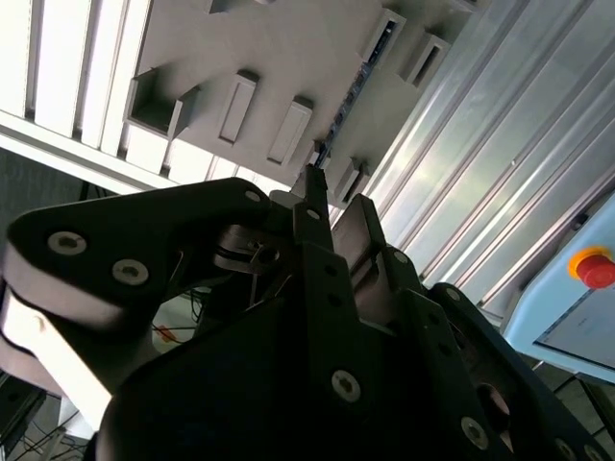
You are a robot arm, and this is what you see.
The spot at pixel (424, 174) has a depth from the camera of 34.1 centimeters.
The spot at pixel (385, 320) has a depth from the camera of 10.7 centimeters.
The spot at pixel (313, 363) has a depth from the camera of 6.8 centimeters.
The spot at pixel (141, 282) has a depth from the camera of 7.1 centimeters.
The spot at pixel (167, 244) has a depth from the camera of 8.5 centimeters.
